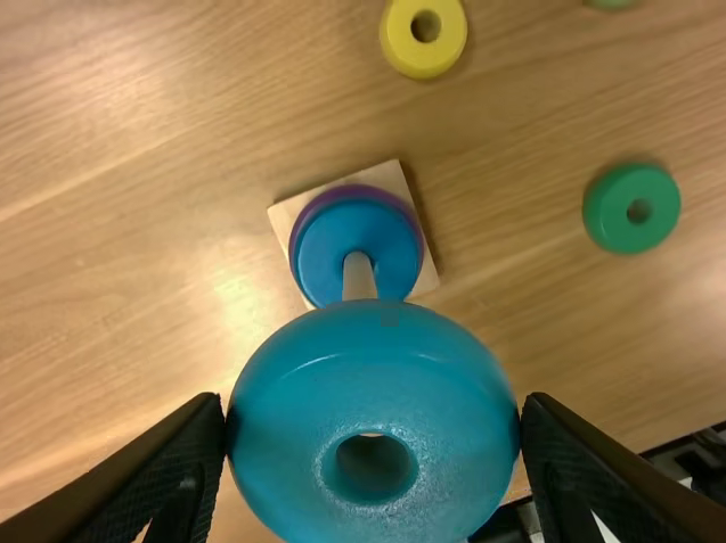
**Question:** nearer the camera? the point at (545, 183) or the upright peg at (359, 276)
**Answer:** The upright peg at (359, 276)

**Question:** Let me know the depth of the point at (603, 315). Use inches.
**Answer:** ~12.2 in

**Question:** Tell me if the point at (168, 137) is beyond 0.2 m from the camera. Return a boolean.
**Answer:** True

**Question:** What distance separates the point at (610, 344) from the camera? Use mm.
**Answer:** ~316 mm

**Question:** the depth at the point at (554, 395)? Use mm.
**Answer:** ~325 mm

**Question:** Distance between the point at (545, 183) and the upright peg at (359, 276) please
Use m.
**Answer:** ~0.160 m

